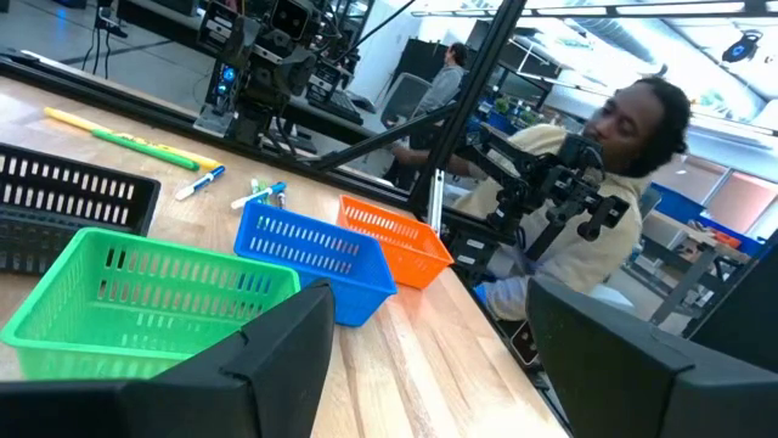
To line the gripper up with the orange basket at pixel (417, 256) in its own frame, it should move 0.8 inches right and 5.9 inches down.
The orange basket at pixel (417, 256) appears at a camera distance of 19.3 inches.
